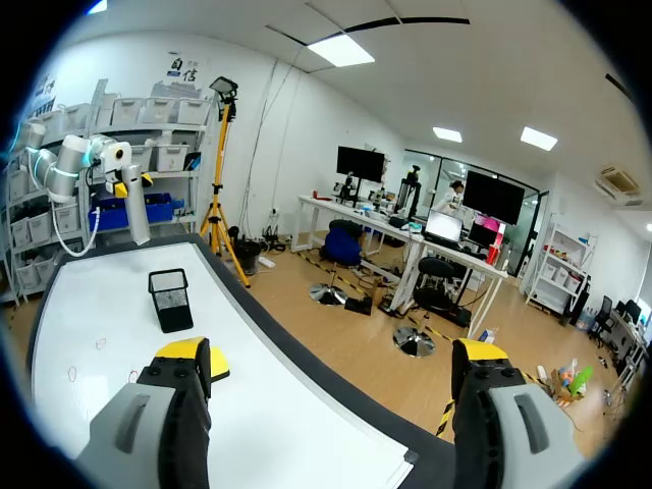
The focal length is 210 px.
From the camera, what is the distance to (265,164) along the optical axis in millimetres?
2607

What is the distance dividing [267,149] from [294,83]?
111.1 cm

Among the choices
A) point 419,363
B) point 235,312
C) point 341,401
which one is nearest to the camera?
point 341,401

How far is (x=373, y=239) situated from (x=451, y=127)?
2776 mm

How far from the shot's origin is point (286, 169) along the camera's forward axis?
289.9cm

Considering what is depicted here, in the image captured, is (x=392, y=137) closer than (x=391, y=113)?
No

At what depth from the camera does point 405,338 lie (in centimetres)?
155.9

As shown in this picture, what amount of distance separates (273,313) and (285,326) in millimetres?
177

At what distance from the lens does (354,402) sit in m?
0.278

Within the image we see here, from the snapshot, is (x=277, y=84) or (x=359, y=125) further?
(x=359, y=125)

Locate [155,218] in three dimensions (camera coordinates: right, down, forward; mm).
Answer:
(-1482, -260, 1348)

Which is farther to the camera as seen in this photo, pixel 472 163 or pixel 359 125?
pixel 472 163

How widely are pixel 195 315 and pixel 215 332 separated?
0.233ft

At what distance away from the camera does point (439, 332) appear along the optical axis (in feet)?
5.614

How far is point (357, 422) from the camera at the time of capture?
241mm

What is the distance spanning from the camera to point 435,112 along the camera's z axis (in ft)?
9.342

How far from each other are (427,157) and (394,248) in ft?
9.847

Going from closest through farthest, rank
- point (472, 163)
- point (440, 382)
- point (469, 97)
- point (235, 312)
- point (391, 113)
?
1. point (235, 312)
2. point (440, 382)
3. point (469, 97)
4. point (391, 113)
5. point (472, 163)

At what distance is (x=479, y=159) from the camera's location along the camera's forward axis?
13.596 feet

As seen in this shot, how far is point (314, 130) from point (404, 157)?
3.517 m

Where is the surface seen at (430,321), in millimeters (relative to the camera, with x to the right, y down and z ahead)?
(980, 713, 1884)

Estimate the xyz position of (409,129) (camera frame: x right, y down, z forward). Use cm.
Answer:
(184.1, -283.4, 429.8)

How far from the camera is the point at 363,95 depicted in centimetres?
298.7
